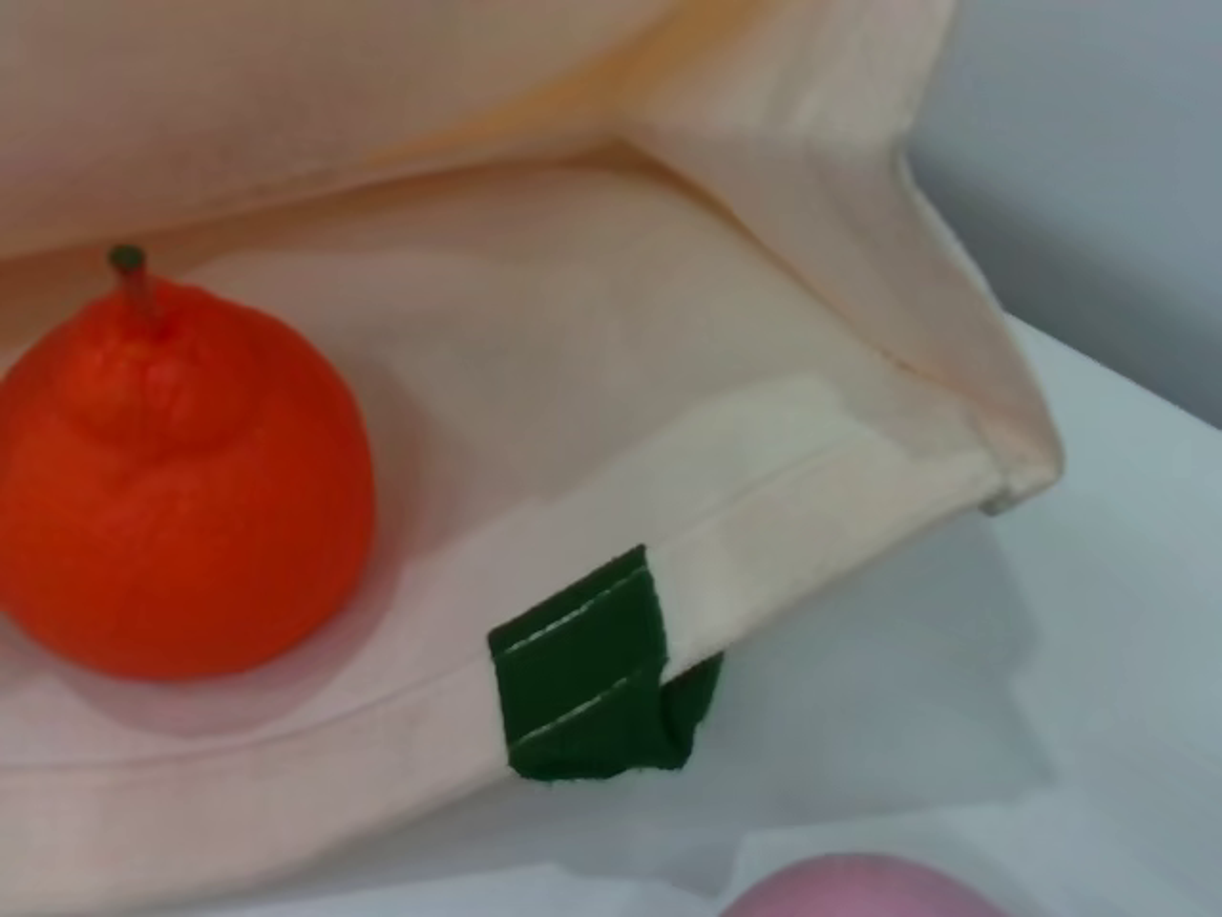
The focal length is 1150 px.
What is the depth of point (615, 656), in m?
0.241
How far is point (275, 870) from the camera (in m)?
0.245
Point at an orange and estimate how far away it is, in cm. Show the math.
Pixel: (172, 495)
Edge pixels: (188, 287), (188, 679)
Apparent span = 679 − 287 = 392 px
Actual span ≈ 8.6 cm
Distance = focal length × actual span / apparent span = 1150 × 8.6 / 392 = 25.2 cm
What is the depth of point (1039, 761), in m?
0.278
